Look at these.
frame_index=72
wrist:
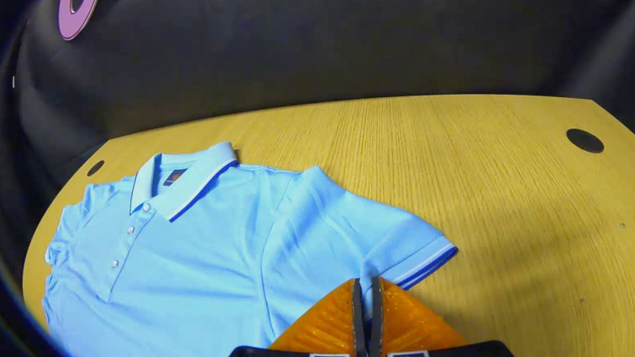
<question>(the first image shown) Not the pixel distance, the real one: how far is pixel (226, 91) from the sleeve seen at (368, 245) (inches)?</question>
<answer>Approx. 14.0 inches</answer>
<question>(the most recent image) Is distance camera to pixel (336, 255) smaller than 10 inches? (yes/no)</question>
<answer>Yes</answer>
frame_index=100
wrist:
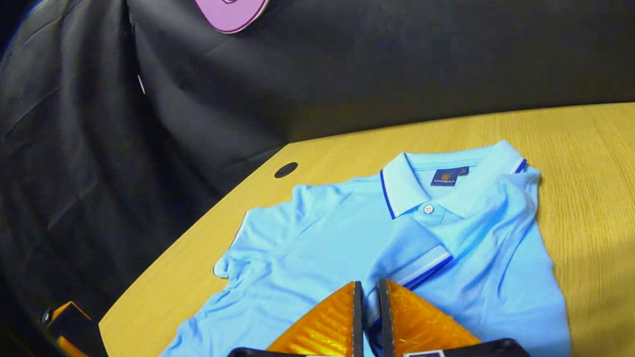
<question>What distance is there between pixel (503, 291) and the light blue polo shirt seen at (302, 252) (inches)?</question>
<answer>Approx. 7.7 inches</answer>
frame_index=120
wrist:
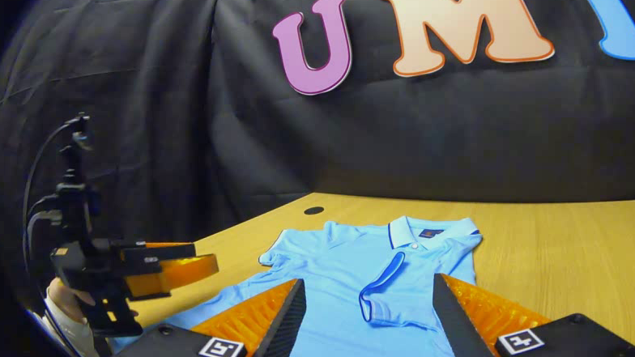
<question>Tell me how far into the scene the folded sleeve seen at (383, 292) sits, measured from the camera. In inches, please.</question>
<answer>Approx. 11.8 inches</answer>
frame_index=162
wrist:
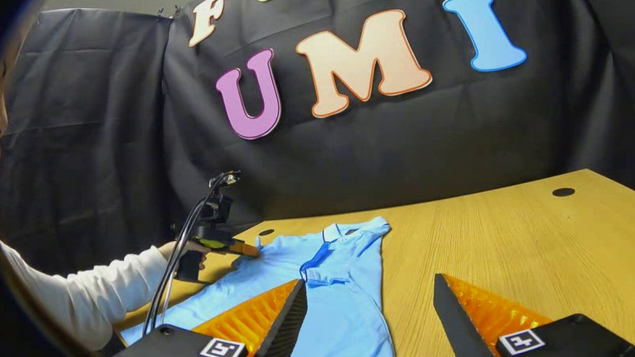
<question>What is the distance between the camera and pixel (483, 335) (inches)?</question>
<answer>Approx. 2.6 inches</answer>
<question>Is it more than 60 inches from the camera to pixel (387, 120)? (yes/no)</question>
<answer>No</answer>
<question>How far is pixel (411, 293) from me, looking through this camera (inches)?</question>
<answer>Approx. 12.0 inches</answer>
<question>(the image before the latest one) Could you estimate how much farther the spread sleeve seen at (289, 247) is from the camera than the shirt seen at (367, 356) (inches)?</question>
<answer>Approx. 11.3 inches</answer>
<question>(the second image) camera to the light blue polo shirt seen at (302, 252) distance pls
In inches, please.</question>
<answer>Approx. 10.4 inches</answer>
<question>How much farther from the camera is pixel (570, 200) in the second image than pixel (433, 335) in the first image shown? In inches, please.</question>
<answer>2.8 inches</answer>
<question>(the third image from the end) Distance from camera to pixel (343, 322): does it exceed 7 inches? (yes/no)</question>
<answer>No</answer>
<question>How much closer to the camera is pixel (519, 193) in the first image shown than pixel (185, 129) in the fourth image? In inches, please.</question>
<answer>33.0 inches</answer>
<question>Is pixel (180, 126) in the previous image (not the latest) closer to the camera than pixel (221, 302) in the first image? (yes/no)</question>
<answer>No</answer>
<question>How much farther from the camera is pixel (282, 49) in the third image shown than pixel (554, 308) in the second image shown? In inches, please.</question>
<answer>23.7 inches</answer>
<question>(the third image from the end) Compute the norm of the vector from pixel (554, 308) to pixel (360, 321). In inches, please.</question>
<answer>Approx. 5.0 inches</answer>
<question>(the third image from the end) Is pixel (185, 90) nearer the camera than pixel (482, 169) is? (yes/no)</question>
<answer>No</answer>
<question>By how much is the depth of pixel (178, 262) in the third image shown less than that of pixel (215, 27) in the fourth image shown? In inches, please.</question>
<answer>23.4 inches</answer>
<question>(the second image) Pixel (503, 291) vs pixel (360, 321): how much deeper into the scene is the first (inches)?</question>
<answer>Approx. 1.3 inches</answer>
